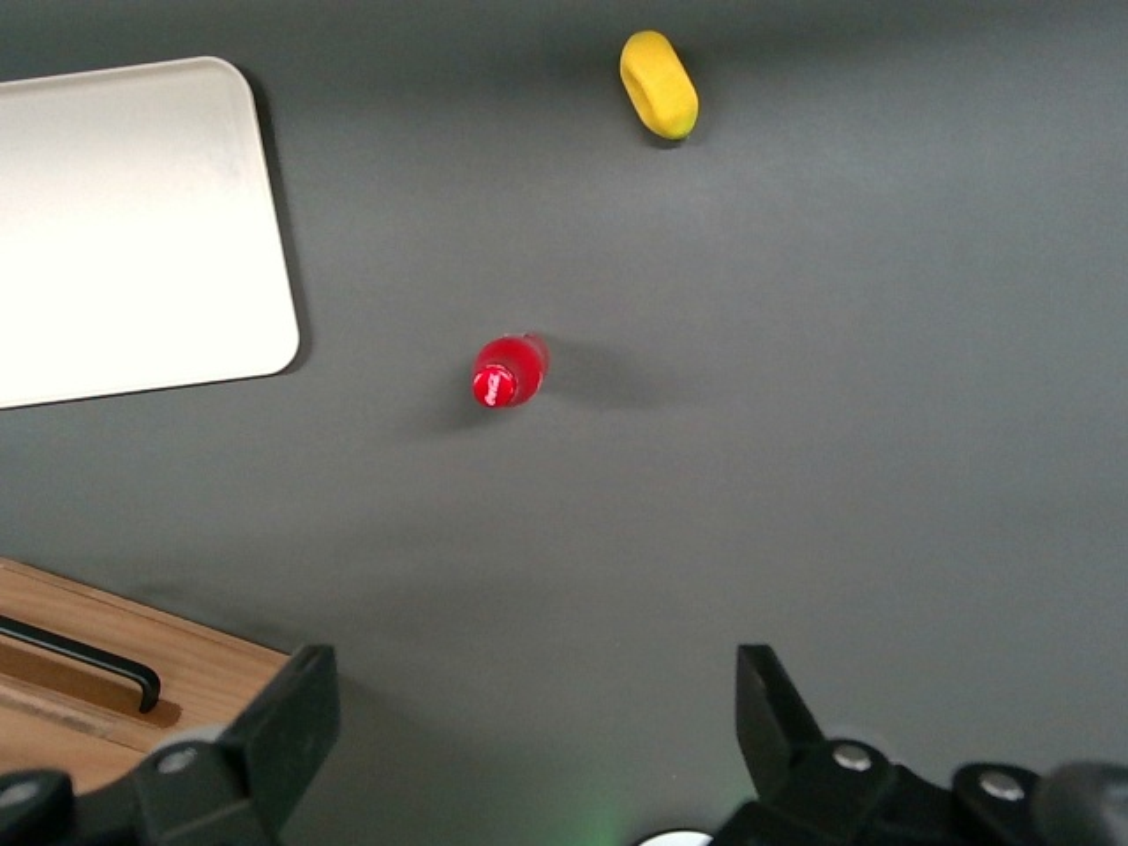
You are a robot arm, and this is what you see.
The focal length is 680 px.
The black handle at (101, 661) and the cabinet at (194, 681) sit about 76 mm from each other.
Taking its longest dimension, the yellow fruit measures about 88 mm.
The width of the yellow fruit is 51 mm.
The depth of the white tray is 603 mm.
The camera depth at the black handle is 562 mm.
